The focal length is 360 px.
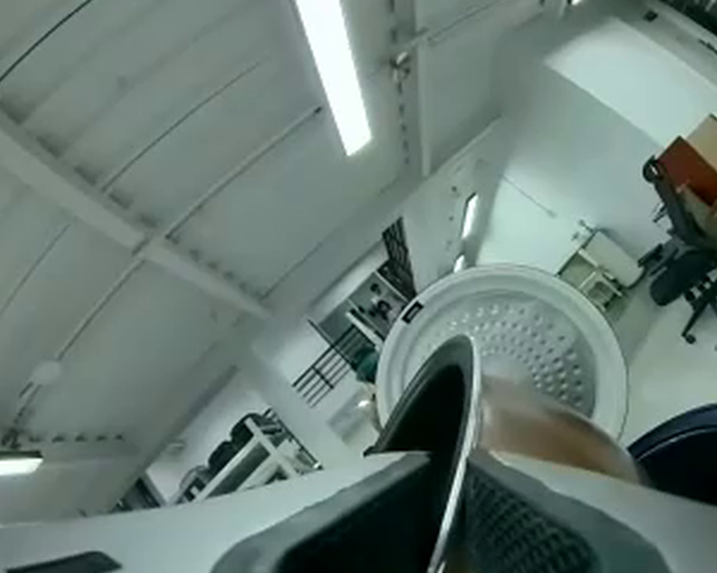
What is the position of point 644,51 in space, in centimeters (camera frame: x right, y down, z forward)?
(269.1, -238.6, 243.8)

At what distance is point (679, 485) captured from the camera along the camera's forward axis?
211mm

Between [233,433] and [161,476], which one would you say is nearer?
[233,433]

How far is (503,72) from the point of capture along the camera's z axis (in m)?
3.067

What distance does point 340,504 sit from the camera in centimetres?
7.6

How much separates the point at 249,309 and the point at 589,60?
3.785 meters

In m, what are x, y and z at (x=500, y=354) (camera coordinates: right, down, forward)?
(0.150, 0.075, 0.363)

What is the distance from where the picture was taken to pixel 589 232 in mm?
3476

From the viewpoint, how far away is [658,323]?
2.350 metres

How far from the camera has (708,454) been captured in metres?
0.185

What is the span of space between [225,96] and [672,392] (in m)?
3.105

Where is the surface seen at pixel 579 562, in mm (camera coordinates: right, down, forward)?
(40, 56, 53)

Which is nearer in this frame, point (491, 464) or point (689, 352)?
point (491, 464)

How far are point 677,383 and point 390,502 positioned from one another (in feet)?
8.332

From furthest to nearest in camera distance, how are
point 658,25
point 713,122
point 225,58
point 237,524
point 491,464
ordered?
point 658,25
point 713,122
point 225,58
point 491,464
point 237,524

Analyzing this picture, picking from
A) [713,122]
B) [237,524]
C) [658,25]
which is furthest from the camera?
[658,25]

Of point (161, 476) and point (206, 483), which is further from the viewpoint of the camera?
point (161, 476)

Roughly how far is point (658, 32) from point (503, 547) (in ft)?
15.801

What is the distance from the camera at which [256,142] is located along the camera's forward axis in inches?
85.41

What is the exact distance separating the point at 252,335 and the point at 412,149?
2.277m

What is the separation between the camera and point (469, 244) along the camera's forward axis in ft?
16.254

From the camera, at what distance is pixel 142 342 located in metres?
2.675

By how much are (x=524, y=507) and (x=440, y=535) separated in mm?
35
